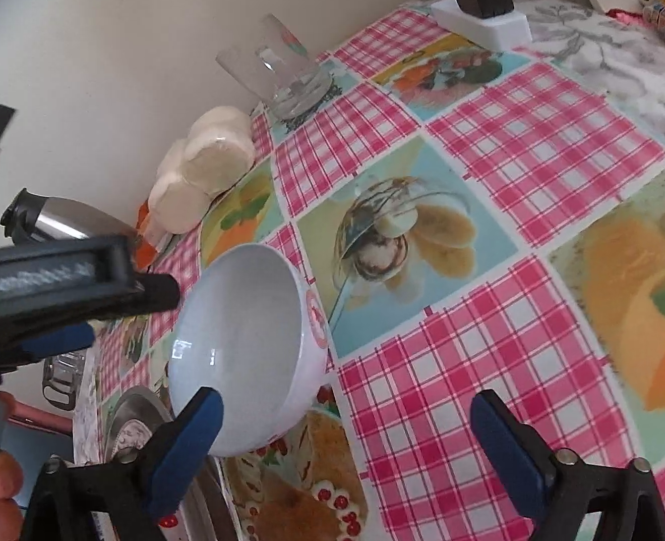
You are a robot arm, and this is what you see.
[request] how much further is pixel (331, 151) than pixel (91, 306) from the cam
Use inches.
[reply] 6.7 inches
[request] how much further is pixel (355, 362) than pixel (503, 274) from the cam
Use inches.
[reply] 1.1 inches
[request] how much further is pixel (237, 224) than pixel (191, 332) from the cam
Use inches.
[reply] 4.0 inches
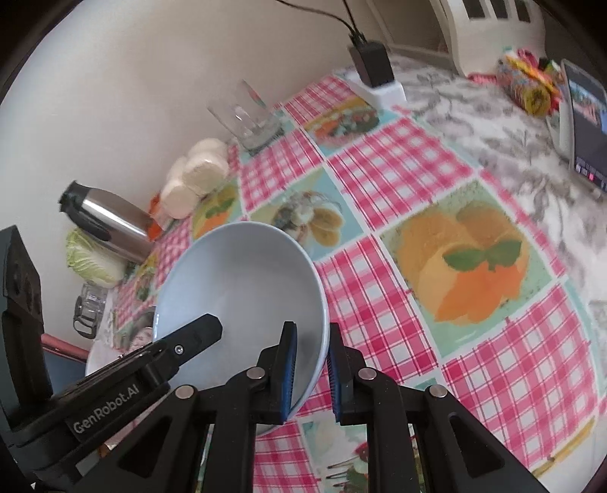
[request] how much further is pixel (336, 150) than pixel (427, 254) from the cam
Use inches.
[reply] 3.7 inches
[request] how much further is pixel (370, 164) than pixel (392, 360) from the cam
Use inches.
[reply] 3.0 inches
[request] how much further is pixel (449, 316) than pixel (437, 392) from the cam
Use inches.
[reply] 3.2 inches
